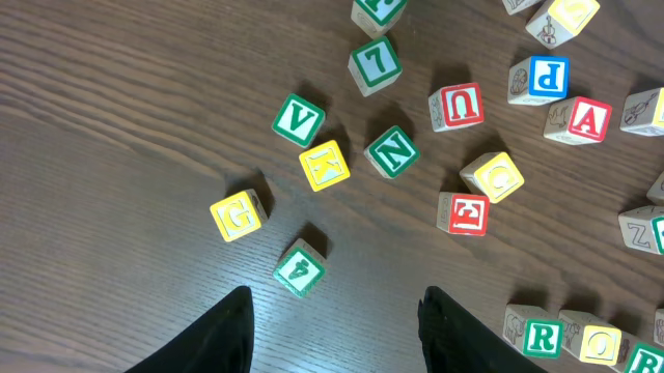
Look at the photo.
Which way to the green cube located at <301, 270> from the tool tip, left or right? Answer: left
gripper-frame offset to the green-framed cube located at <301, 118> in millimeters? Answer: left 24, then up 8, then forward 173
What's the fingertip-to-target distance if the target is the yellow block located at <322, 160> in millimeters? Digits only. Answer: 163
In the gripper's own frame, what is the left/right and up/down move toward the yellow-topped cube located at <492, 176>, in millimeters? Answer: right 119, then down 32
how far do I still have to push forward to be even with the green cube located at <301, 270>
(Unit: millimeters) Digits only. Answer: 128
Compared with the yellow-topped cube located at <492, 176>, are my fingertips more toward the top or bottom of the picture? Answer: bottom
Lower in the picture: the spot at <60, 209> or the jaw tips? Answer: the jaw tips
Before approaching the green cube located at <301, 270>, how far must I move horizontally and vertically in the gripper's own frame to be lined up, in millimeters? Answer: left 24, then down 95
